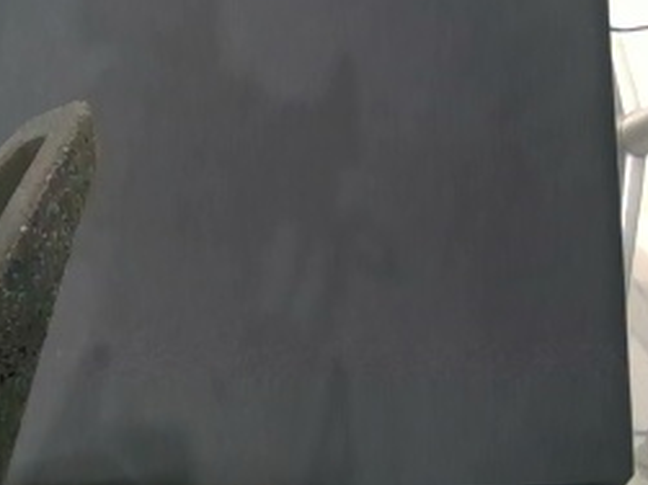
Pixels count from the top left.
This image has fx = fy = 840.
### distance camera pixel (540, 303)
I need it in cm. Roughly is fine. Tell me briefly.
Looks like 41 cm.

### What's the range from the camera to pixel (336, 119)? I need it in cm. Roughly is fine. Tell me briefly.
Approximately 39 cm.

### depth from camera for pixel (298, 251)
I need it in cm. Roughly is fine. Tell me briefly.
Roughly 38 cm from the viewpoint.

